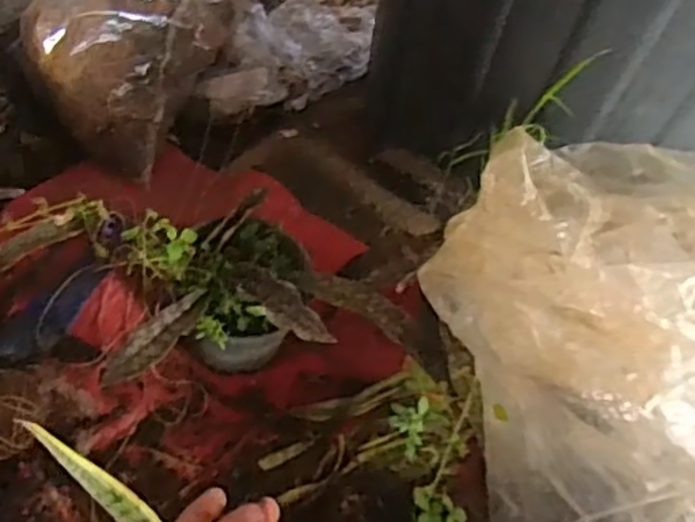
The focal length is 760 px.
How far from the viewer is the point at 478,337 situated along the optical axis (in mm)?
595

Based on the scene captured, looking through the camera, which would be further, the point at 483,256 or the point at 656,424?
the point at 483,256

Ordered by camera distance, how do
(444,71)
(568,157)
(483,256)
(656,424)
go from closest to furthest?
(656,424)
(483,256)
(568,157)
(444,71)

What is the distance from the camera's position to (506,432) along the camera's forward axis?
65.0cm

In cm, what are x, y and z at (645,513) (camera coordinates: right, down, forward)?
(19.0, 16.2, 59.0)

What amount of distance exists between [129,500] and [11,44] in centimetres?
71.8

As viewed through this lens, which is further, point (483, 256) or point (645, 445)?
point (483, 256)

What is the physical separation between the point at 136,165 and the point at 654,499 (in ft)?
1.932

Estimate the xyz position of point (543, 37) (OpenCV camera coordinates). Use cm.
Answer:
(16.1, -19.1, 67.1)

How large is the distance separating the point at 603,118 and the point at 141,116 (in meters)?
0.483

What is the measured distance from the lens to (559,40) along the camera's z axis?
0.667 metres

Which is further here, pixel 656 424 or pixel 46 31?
pixel 46 31

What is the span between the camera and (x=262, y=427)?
2.442 ft

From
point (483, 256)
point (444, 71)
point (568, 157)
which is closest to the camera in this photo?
point (483, 256)

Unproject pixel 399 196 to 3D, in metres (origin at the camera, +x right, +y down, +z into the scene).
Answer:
(0.056, -0.078, 0.920)

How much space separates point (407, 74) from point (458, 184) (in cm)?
13.8

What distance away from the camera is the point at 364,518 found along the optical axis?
700 mm

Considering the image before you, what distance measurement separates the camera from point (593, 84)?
26.91 inches

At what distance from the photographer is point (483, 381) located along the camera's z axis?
0.644 meters

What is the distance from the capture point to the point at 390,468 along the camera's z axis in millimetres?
735

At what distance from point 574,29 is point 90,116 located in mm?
515

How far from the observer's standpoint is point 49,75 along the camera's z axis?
81.5 centimetres

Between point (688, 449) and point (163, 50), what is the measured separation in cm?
65.2
